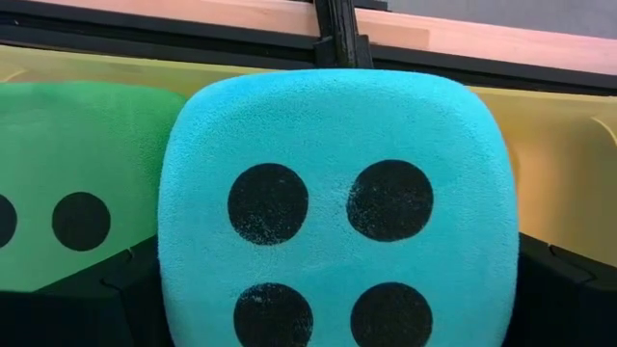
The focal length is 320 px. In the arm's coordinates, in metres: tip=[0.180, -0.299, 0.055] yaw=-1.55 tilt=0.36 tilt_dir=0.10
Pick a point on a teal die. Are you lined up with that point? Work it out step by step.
Teal die: at (333, 206)
Going straight down, the gripper lands at: (337, 226)
Error right in the picture ≈ -0.004 m
Error up in the picture ≈ 0.011 m
Picture right, in the arm's axes = (cos(yaw), sin(yaw)) = (cos(-1.55), sin(-1.55)) = (0.021, -1.000)
Picture up, in the arm's axes = (-sin(yaw), cos(yaw)) = (1.000, 0.021)
Move = error right * picture right + error up * picture up = -0.004 * (0.021, -1.000) + 0.011 * (1.000, 0.021) = (0.011, 0.004) m
New position = tip + move = (0.180, -0.299) + (0.011, 0.004) = (0.191, -0.295) m
Length of the move = sqrt(0.011^2 + 0.004^2) = 0.012 m
Lined up (within 0.02 m)? 0.012 < 0.02, so yes
